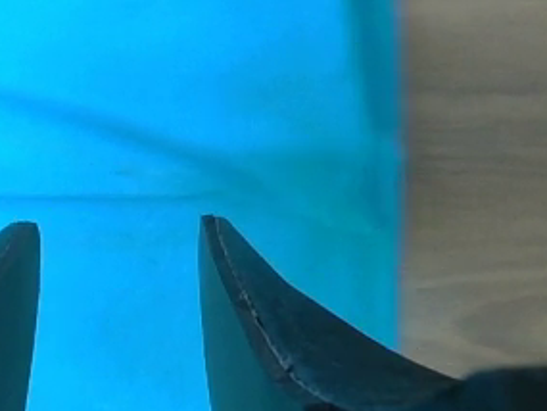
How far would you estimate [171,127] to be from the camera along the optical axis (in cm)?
19.8

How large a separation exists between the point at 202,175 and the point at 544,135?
0.084 meters

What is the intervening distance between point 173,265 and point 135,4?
0.236 feet

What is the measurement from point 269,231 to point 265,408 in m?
0.134

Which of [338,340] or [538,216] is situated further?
[538,216]

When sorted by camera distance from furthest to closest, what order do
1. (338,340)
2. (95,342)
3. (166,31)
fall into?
(95,342) → (166,31) → (338,340)

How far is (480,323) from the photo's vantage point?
21.1 centimetres

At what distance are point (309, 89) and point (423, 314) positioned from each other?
0.220 feet

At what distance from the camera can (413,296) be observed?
210mm

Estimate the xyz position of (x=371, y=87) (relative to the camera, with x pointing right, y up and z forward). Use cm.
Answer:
(2.4, 2.9, 19.3)

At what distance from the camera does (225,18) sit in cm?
18.9

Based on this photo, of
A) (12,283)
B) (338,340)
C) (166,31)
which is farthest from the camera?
(166,31)

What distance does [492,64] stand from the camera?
0.631 feet

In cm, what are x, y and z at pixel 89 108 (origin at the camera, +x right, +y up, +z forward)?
(-4.9, 2.6, 19.8)

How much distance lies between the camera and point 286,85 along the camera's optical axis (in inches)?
7.57

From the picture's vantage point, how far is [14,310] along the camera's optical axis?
4.49 inches

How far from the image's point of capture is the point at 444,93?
0.195 meters

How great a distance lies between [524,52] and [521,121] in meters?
0.017

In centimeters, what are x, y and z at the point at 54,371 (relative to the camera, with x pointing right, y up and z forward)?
(-6.5, -5.0, 22.3)

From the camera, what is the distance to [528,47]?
0.191 meters

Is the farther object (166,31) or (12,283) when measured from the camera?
(166,31)

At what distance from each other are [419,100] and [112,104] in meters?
0.078

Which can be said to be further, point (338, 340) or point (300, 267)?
point (300, 267)
